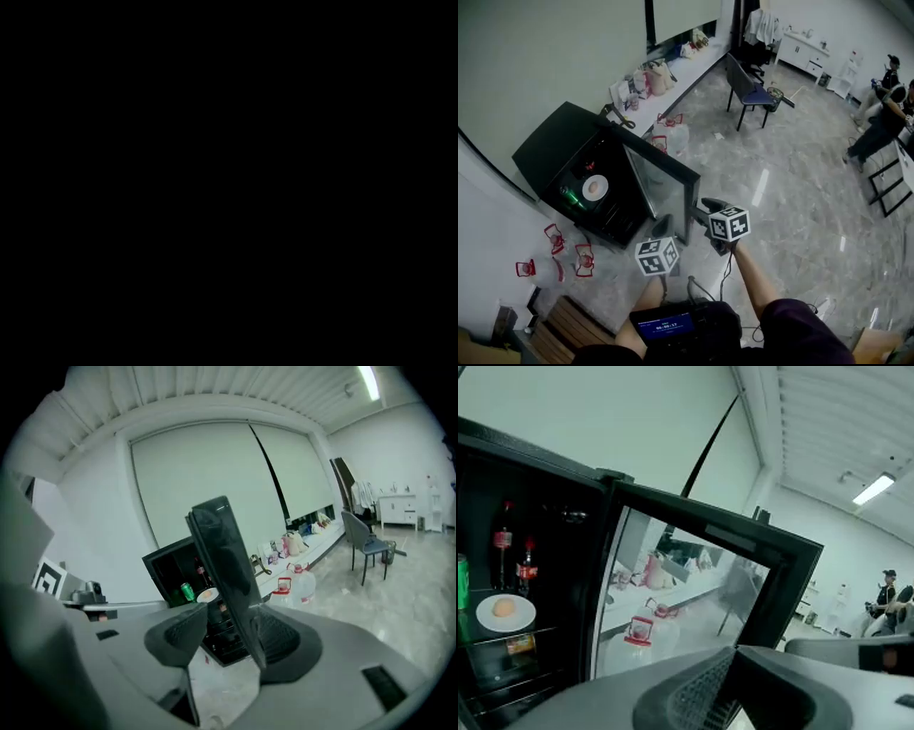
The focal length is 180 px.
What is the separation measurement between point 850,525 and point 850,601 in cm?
171.1

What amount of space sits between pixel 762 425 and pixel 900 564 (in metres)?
4.16

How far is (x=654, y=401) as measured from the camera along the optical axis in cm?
103.7

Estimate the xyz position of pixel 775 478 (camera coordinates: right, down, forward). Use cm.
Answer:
(185.6, -156.9, 342.9)

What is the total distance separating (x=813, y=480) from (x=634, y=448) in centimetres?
356.0

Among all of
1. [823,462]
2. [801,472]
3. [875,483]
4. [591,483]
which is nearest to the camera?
[591,483]

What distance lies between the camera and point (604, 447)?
96.5cm

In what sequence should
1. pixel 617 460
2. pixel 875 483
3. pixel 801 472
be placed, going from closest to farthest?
pixel 617 460 → pixel 875 483 → pixel 801 472

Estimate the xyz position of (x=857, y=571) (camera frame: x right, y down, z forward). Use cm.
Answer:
(356.0, 45.9, 264.9)

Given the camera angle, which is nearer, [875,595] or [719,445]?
[719,445]

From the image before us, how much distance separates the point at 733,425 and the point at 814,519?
278.9 centimetres

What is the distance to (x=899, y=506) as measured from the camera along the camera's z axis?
1.72 m

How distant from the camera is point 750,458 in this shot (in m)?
2.55

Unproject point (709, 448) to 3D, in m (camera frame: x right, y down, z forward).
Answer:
(0.190, -0.996, 1.679)

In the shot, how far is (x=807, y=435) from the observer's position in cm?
198.3

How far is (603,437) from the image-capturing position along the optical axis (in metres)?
0.93

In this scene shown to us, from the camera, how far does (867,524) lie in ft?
8.73

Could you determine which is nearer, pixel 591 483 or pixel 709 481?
pixel 591 483

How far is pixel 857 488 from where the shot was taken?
2256 millimetres

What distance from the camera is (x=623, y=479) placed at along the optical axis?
1.199ft

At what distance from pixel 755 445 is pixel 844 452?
136.5 centimetres

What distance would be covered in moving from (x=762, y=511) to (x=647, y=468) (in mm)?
2486

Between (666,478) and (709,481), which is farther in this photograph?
(709,481)
